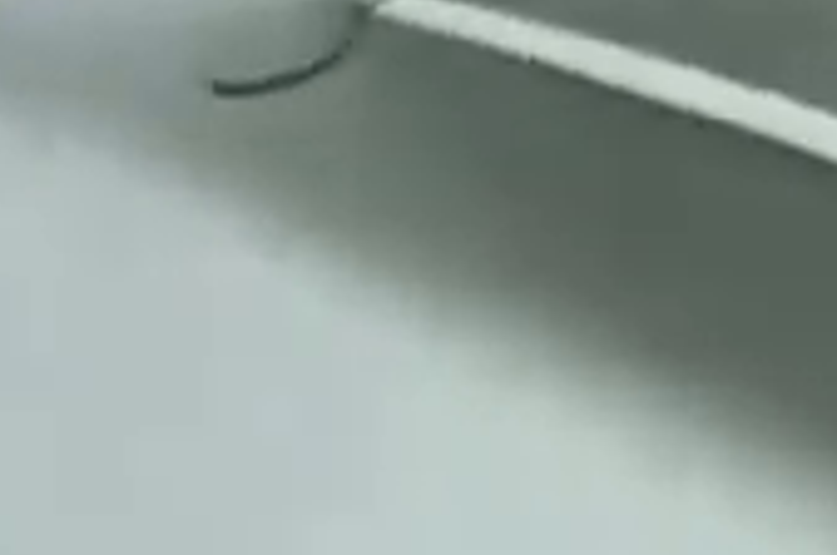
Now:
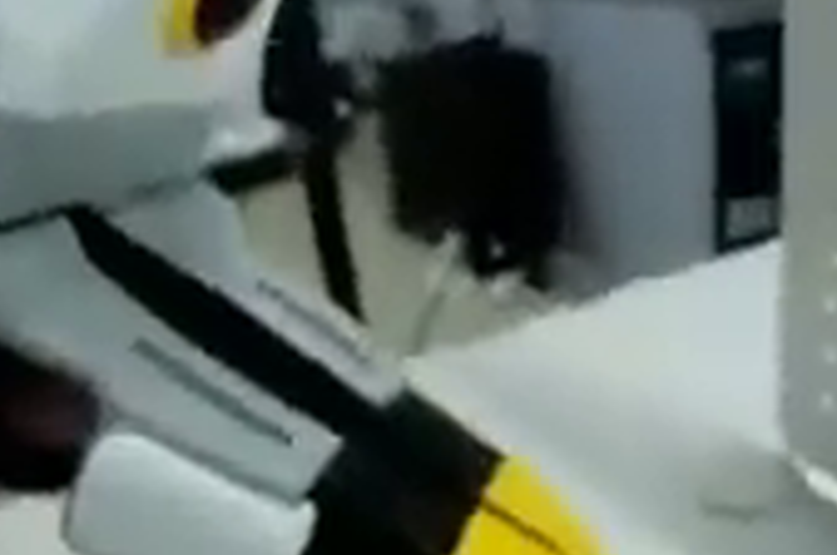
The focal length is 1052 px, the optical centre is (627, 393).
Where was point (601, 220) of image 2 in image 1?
out of view
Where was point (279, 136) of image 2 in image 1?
out of view
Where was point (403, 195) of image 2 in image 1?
out of view
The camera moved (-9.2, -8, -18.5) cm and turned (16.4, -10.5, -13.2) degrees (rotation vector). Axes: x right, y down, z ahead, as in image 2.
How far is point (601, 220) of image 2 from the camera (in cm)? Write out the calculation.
Match in image 1: out of view, so can't triangulate
Depth ≈ 267.9 cm
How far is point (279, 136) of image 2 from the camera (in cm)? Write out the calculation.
Match in image 1: out of view, so can't triangulate
Depth ≈ 76.5 cm
